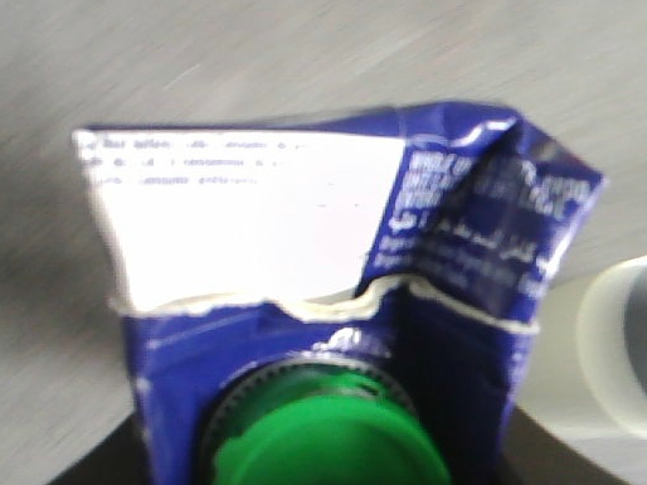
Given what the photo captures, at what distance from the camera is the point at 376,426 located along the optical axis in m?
0.072

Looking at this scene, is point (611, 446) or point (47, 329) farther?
point (611, 446)

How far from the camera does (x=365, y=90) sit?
420 millimetres

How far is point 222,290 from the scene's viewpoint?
6.8 cm

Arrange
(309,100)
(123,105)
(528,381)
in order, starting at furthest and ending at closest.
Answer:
(309,100) > (123,105) > (528,381)

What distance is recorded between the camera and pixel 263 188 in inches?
2.55

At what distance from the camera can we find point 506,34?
0.474m

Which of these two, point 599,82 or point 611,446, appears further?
point 599,82

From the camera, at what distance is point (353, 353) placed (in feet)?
0.271

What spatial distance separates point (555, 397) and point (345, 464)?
24.8 centimetres

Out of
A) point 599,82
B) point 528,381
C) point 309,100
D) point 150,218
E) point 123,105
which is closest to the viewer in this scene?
point 150,218

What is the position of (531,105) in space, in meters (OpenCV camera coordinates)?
(0.156, -0.103, 0.459)

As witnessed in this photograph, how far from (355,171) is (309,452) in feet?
0.105

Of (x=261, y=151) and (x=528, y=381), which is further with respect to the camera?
(x=528, y=381)

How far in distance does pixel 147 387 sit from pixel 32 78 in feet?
1.085

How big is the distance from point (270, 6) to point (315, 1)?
3.4 cm

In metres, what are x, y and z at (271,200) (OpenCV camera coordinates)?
(-0.006, -0.004, 0.066)

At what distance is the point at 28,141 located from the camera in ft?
1.095

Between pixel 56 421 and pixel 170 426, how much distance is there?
0.859ft

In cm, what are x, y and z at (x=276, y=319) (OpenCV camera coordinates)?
(-0.6, 0.9, 7.5)

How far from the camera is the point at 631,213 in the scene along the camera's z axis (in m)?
0.450

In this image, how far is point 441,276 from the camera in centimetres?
7.9

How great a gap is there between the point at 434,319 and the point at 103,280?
0.277 metres
